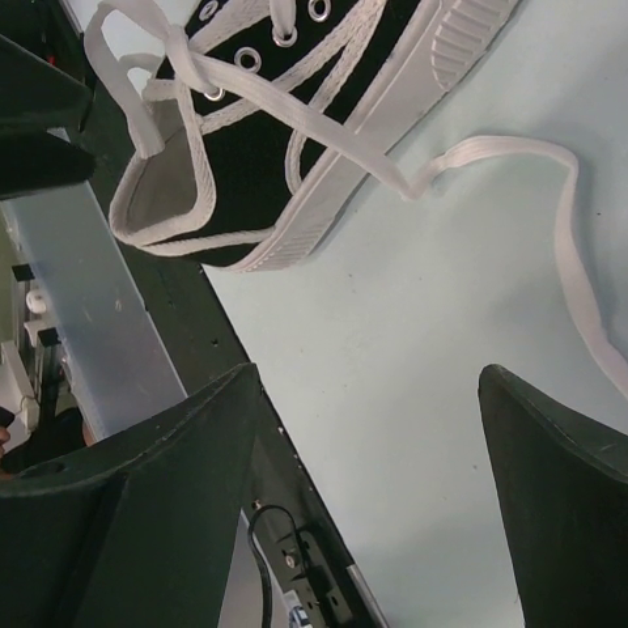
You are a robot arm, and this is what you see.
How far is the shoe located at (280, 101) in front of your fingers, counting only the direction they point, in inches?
3.1 inches ahead.
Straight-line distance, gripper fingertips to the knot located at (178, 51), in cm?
The knot located at (178, 51) is 12.4 centimetres away.
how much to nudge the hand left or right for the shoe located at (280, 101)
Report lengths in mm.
29 millimetres left, more or less.
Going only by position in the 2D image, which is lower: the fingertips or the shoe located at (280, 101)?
The fingertips are lower in the 2D image.
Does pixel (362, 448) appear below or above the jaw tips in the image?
In the image, pixel (362, 448) is below the jaw tips.
